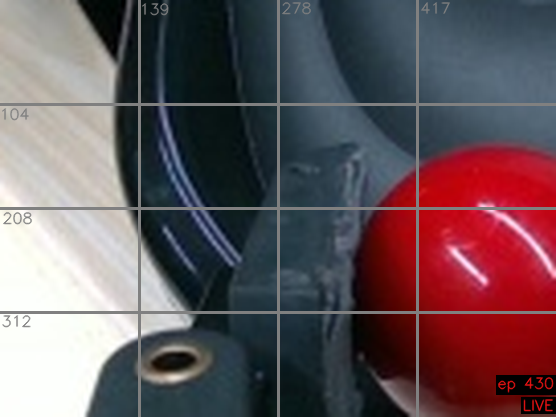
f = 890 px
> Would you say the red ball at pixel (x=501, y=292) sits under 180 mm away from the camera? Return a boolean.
True
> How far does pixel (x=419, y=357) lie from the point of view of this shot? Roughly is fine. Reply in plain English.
That's 89 mm.
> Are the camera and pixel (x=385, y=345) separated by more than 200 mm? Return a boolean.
False
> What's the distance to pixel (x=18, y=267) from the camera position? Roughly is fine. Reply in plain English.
It's about 267 mm away.
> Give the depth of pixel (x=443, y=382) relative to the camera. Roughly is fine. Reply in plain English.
Depth: 88 mm.
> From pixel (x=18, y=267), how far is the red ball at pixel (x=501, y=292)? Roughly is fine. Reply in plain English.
Close to 204 mm.
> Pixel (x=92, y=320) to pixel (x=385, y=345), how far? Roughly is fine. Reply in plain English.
Best guess: 175 mm.
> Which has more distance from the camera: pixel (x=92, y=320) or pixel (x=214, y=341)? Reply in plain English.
pixel (x=92, y=320)
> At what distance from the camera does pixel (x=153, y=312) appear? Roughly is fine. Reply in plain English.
Close to 253 mm.
